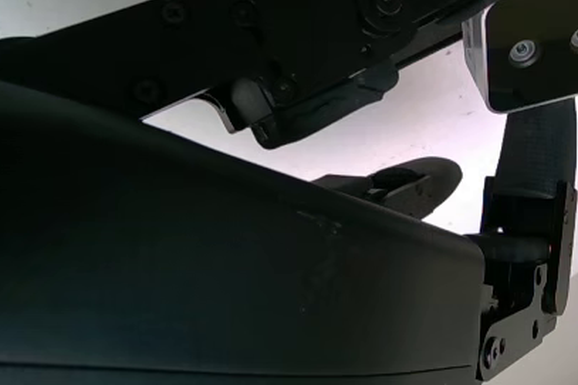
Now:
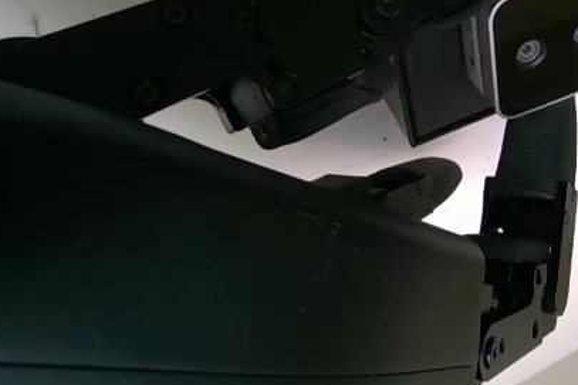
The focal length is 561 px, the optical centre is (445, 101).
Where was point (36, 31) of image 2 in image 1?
out of view
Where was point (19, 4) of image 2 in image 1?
out of view
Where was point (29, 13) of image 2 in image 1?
out of view
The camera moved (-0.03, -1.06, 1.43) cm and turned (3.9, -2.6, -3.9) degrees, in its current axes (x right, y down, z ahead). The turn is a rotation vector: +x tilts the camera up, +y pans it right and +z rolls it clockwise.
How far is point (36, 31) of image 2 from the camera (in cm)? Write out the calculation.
Same point in image 1: out of view, so can't triangulate
Estimated depth ≈ 14.9 cm
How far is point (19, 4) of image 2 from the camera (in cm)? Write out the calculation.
Same point in image 1: out of view, so can't triangulate
Estimated depth ≈ 14.3 cm
